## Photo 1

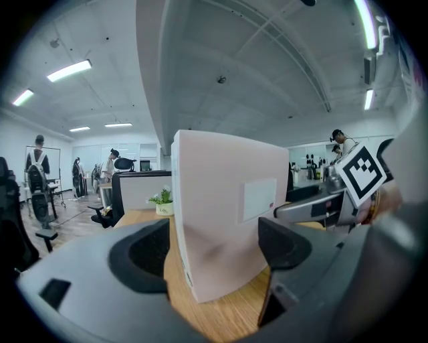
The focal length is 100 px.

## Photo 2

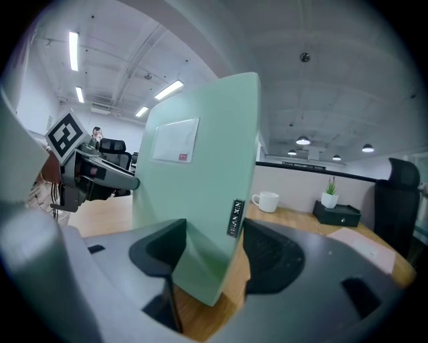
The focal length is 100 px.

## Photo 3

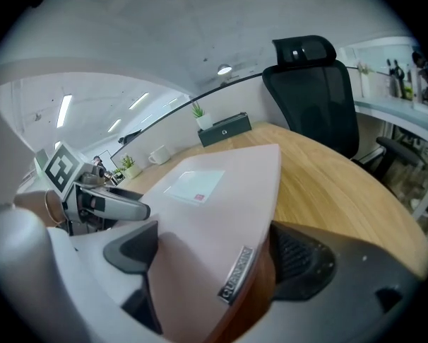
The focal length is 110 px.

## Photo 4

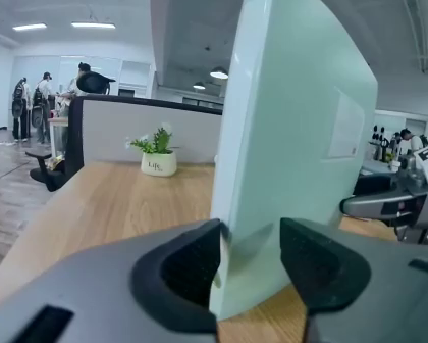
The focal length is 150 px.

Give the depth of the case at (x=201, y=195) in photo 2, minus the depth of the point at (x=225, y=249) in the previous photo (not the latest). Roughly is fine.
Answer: 3 centimetres
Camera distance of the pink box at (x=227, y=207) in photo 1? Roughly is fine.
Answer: 12 centimetres
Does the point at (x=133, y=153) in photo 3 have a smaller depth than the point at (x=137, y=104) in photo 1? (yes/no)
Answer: Yes
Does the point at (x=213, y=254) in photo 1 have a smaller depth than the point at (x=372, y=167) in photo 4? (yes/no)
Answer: Yes
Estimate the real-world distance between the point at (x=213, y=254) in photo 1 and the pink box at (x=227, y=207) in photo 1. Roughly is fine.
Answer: 7 centimetres
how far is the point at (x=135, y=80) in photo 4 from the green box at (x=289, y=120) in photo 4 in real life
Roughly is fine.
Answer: 534 centimetres
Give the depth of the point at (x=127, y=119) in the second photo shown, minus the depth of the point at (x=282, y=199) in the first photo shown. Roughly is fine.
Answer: 361 centimetres
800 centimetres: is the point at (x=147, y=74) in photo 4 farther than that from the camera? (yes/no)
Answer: No
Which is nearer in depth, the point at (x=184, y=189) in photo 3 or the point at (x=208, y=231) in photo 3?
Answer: The point at (x=208, y=231) in photo 3
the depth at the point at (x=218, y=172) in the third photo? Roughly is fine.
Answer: 13 centimetres
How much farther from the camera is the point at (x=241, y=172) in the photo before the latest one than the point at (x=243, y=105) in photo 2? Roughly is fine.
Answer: 3 centimetres
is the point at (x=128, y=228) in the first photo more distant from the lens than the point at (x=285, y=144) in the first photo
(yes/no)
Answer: No
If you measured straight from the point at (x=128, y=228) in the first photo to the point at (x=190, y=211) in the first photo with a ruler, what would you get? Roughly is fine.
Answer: 6 centimetres
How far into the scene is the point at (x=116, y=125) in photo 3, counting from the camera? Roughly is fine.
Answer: 391 centimetres
